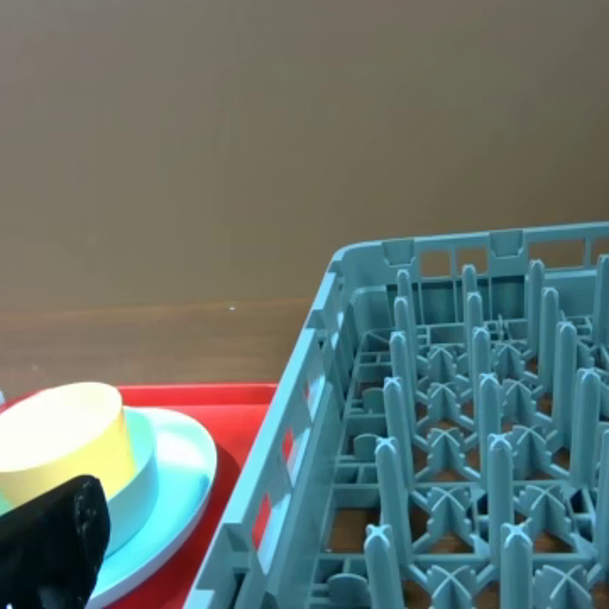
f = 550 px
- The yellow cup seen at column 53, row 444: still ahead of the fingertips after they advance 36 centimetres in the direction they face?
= no
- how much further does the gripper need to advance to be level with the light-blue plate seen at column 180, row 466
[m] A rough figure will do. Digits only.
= 0.22
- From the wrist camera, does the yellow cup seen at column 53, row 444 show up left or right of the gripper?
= left
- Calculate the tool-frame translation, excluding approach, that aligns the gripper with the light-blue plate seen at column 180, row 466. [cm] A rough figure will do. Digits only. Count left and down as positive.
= [13, 18]
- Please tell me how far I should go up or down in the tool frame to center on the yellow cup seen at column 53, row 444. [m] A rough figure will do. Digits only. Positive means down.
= 0.11
